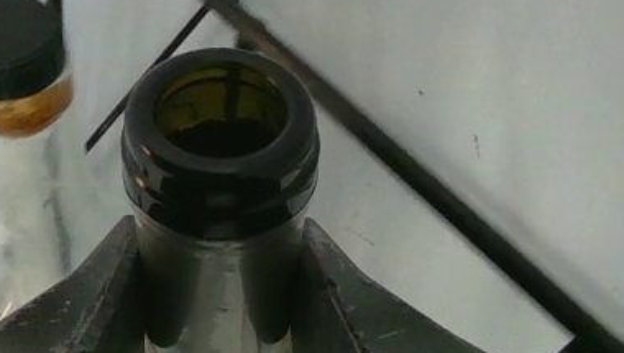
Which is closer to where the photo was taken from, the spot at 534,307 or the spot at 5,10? The spot at 5,10
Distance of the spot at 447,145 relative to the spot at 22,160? 21.1 centimeters
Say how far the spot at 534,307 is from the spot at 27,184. 21.6 centimeters
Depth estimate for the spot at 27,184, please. 18.4 centimeters
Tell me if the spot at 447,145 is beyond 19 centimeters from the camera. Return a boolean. True
